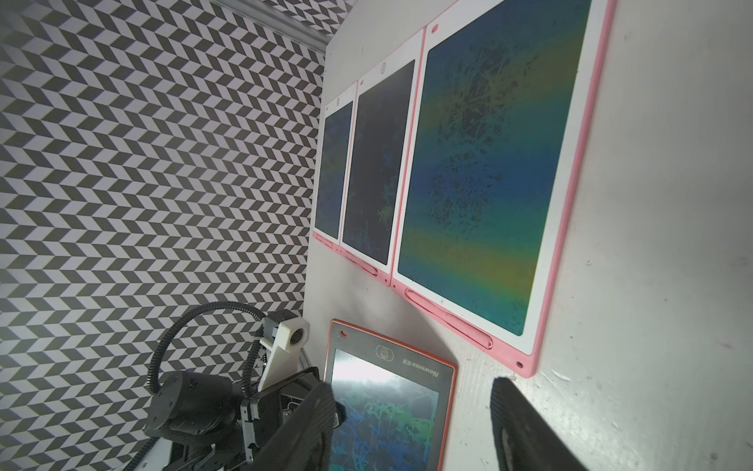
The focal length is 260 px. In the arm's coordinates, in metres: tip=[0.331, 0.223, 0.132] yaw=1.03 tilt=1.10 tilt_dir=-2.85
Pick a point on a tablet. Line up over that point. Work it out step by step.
Tablet: pixel (511, 62)
Going straight down, the gripper lands at: (386, 391)
Offset right in the image: about -0.005 m, ignoring height (the point only appears right of the landing spot because of the viewpoint)
Offset up in the image: about 0.192 m
Image right, in the arm's axes = (cos(yaw), sin(yaw)) = (cos(1.03), sin(1.03)) = (0.515, 0.857)
Image up, in the arm's axes = (-sin(yaw), cos(yaw)) = (-0.857, 0.515)
Move = offset right * image right + offset up * image up = -0.005 * (0.515, 0.857) + 0.192 * (-0.857, 0.515) = (-0.167, 0.095) m
New position = tip + move = (0.331, 0.223) + (-0.167, 0.095) = (0.164, 0.318) m
Distance to move = sqrt((-0.167)^2 + 0.095^2) = 0.192 m
Lined up to begin with (within 0.02 m)? 0.192 >= 0.02, so no
